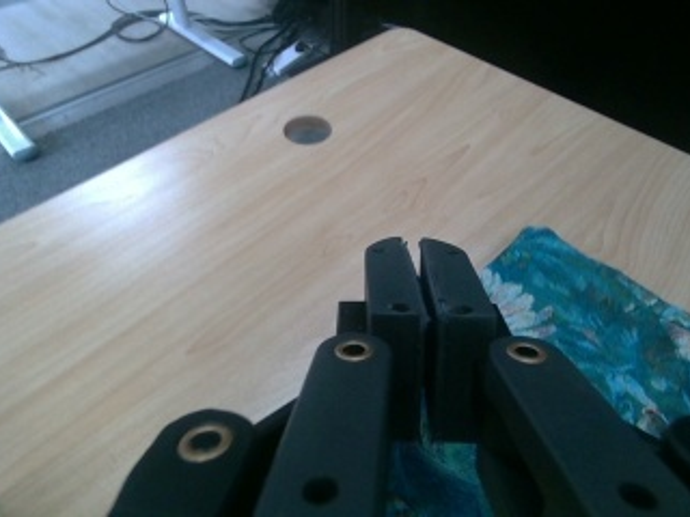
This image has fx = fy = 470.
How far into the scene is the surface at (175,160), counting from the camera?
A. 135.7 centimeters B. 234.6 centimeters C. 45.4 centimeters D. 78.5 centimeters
C
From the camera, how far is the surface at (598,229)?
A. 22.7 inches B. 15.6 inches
B
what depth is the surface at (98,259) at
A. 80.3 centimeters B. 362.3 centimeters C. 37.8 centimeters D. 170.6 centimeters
C
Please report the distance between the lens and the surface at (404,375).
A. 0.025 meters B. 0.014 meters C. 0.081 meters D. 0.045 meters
C
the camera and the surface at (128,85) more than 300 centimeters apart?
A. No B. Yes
A
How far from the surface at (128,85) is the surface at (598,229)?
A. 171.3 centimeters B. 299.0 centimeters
A
